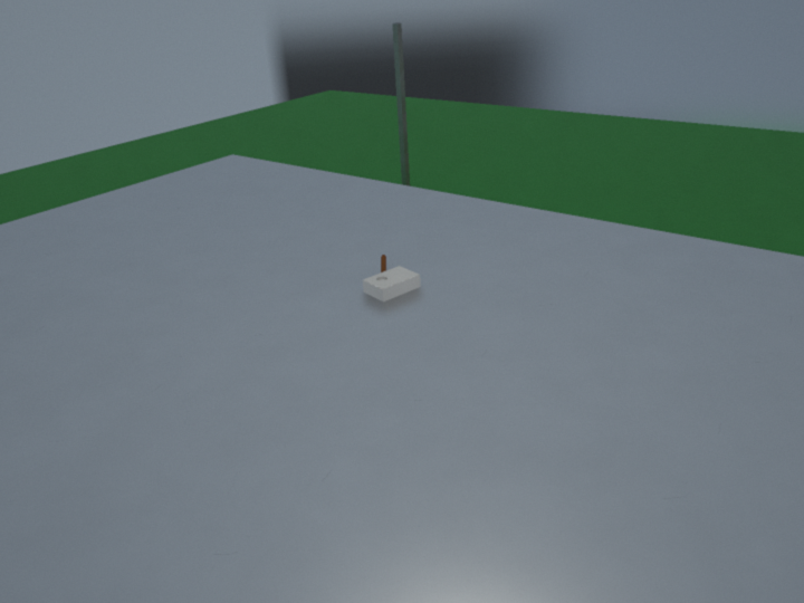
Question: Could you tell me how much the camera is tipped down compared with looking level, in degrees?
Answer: around 26°

